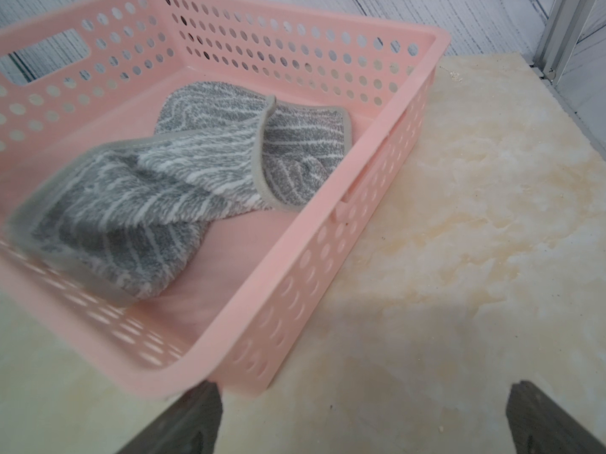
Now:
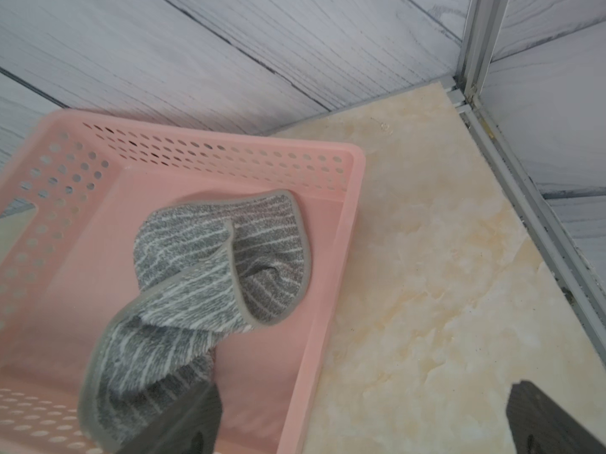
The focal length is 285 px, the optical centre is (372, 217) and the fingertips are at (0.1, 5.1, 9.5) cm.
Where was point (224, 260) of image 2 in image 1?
[252, 126]
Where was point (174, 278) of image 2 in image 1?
[191, 132]
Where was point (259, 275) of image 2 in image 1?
[286, 159]
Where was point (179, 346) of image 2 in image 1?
[166, 196]
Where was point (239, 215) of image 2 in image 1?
[283, 106]
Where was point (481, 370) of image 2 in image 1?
[559, 321]
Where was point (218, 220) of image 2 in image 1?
[260, 101]
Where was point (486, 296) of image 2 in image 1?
[568, 239]
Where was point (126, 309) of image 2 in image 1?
[127, 144]
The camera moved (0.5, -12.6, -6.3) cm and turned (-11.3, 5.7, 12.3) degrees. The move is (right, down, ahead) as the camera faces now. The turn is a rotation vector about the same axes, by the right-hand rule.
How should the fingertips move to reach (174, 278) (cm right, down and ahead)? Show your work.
Same point in image 1: (191, 132)
Lens distortion: small
With the camera's turn undone = (191, 132) rotated by (11.3, -5.7, -12.3) degrees = (110, 109)
Shift in y = 109 - 278 = -169 px
Pixels from centre = 109 - 217 = -108 px
Depth = (focal length * move down - pixels from centre * move ahead) / shift = (285 * (-12.6) - (-108) * (-6.3)) / (-169) = (-3591 - 680.4) / (-169) = -4271.4 / (-169) = 25.3 cm
Right of the camera: about -17.6 cm
Down from the camera: about 5.1 cm
From the fingertips = (right, down, depth) - fingertips = (-17.6, 5.1, 25.3) - (0.1, 5.1, 9.5) = (-17.7, 0.0, 15.8) cm
Is that point where the fingertips would close? no
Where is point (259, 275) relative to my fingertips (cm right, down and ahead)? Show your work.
Same point in image 1: (286, 159)
Lens distortion: small
With the camera's turn undone = (286, 159) rotated by (11.3, -5.7, -12.3) degrees = (230, 119)
Shift in y = 119 - 275 = -156 px
Pixels from centre = 119 - 217 = -98 px
Depth = (focal length * move down - pixels from centre * move ahead) / shift = (285 * (-12.6) - (-98) * (-6.3)) / (-156) = (-3591 - 617.4) / (-156) = -4208.4 / (-156) = 27.0 cm
Right of the camera: about -10.7 cm
Down from the camera: about 5.1 cm
From the fingertips = (right, down, depth) - fingertips = (-10.7, 5.1, 27.0) - (0.1, 5.1, 9.5) = (-10.8, 0.0, 17.5) cm
Is that point where the fingertips would close? no
